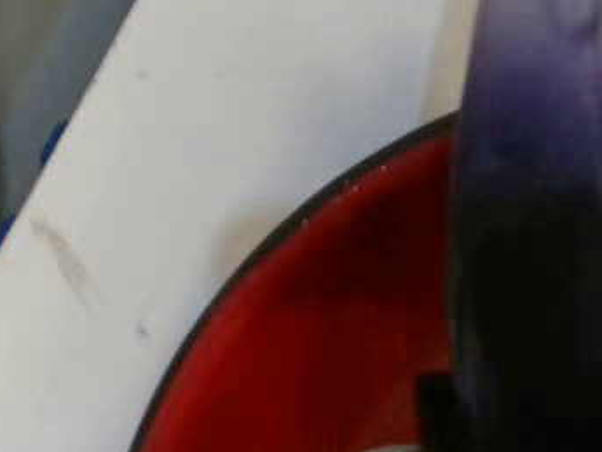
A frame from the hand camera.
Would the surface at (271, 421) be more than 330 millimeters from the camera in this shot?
No
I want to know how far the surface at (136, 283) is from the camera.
Approx. 271 millimeters
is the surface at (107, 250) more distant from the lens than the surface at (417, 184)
Yes
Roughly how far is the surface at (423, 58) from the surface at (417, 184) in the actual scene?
Approx. 50 millimeters
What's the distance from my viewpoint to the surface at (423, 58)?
Approx. 262 millimeters
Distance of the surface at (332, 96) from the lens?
Approx. 266 millimeters
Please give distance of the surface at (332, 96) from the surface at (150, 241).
Approx. 59 millimeters
